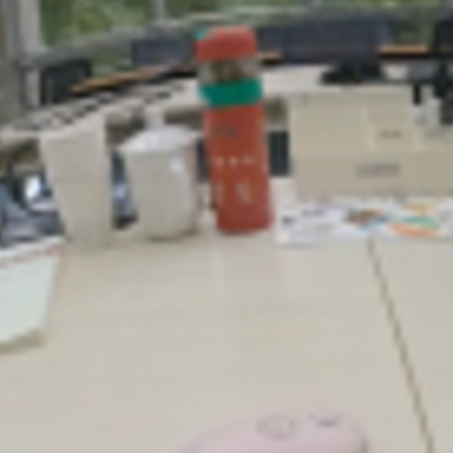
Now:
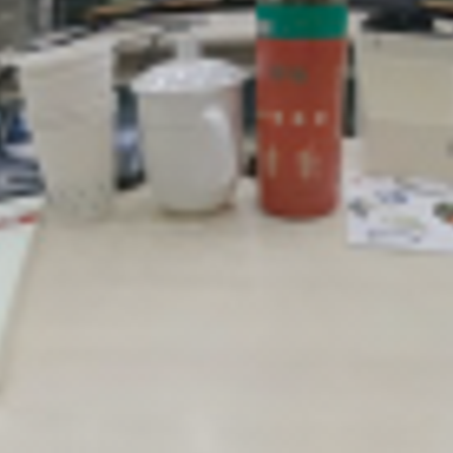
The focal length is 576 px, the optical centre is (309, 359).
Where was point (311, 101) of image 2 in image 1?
[242, 149]
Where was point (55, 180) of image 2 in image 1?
[72, 222]
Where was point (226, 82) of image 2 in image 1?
[184, 142]
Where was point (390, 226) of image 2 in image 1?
[308, 230]
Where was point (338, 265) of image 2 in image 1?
[268, 257]
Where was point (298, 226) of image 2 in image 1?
[244, 238]
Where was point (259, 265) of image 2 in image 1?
[214, 263]
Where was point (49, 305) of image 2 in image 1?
[74, 298]
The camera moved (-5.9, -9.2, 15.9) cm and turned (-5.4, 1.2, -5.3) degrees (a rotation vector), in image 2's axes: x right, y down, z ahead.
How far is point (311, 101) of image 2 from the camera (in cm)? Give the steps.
In image 1: (242, 149)
Lens distortion: too large to triangulate
Estimated depth ~ 37.7 cm
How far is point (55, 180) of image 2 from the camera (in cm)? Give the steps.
In image 1: (72, 222)
Lens distortion: too large to triangulate
Estimated depth ~ 40.7 cm
